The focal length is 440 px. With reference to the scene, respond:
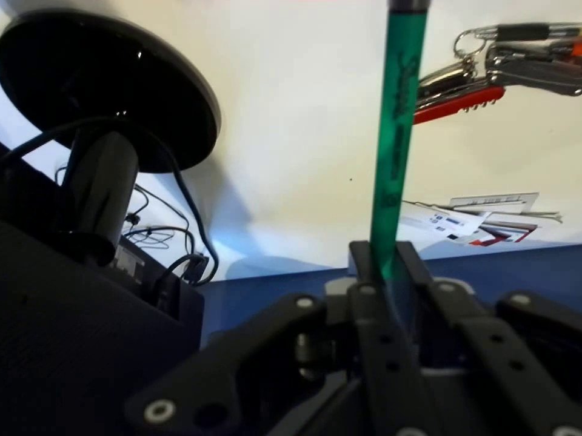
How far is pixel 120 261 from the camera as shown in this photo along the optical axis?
442 millimetres

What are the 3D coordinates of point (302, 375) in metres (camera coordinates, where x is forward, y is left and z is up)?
(0.123, -0.003, -0.044)

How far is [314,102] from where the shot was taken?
16.38 inches

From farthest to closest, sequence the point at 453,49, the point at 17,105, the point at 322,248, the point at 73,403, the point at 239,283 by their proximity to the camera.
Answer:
1. the point at 239,283
2. the point at 322,248
3. the point at 17,105
4. the point at 453,49
5. the point at 73,403

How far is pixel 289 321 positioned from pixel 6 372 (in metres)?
0.238

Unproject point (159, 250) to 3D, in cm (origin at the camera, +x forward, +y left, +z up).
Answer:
(70.2, 20.7, -5.1)

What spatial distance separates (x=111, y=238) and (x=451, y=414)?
0.328 m

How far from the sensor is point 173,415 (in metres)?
0.083

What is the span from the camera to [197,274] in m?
0.758

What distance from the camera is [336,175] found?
51.5 centimetres

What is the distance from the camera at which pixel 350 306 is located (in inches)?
4.72

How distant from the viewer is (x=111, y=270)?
0.416 meters

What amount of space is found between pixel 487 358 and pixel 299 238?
0.571 meters

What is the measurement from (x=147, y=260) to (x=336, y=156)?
0.236m

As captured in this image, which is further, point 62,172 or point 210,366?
point 62,172

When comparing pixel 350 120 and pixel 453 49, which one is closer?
pixel 453 49

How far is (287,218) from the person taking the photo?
0.606 meters
